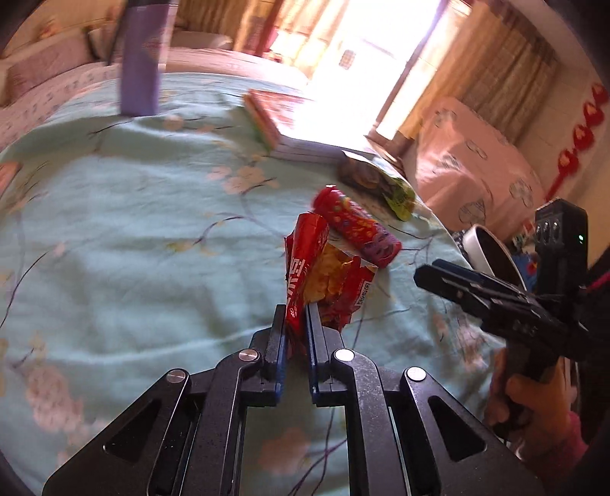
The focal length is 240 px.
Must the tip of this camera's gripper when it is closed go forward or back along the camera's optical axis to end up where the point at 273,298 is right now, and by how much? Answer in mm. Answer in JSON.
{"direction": "forward", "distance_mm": 25}

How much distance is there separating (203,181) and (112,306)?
0.443 feet

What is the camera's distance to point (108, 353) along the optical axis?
0.305 feet

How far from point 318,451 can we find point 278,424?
0.031 meters

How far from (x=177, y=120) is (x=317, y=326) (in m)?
0.288

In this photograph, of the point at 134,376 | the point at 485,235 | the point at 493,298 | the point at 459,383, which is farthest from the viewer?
the point at 485,235

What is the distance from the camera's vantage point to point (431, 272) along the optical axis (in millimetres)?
152

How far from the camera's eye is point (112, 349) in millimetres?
96

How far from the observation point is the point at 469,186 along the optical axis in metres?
0.971

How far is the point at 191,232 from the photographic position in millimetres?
163

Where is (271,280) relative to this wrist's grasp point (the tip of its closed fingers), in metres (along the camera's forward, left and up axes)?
(0.033, 0.015, 0.014)

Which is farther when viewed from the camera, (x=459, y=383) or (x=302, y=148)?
(x=302, y=148)

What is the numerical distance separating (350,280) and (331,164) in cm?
20.6

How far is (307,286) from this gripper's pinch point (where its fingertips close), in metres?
0.023

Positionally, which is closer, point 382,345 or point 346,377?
point 346,377

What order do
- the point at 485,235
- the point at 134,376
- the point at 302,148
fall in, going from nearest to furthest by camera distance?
1. the point at 134,376
2. the point at 302,148
3. the point at 485,235

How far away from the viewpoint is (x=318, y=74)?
2709 millimetres

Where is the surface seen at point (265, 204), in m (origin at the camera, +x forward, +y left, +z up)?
(0.208, 0.025, 0.041)

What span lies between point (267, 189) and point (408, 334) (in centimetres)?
18.5

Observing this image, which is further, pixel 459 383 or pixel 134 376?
pixel 459 383

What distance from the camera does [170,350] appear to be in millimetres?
111

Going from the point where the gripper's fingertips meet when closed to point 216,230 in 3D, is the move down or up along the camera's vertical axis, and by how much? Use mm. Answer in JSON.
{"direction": "up", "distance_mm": 50}

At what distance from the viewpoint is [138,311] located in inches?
4.55

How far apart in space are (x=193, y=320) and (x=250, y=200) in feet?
0.384

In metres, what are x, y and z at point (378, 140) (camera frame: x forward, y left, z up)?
(2.032, -0.838, 1.077)

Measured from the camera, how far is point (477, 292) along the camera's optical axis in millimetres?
126

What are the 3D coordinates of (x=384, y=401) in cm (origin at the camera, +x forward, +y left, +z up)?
(5.4, -2.6, -4.3)
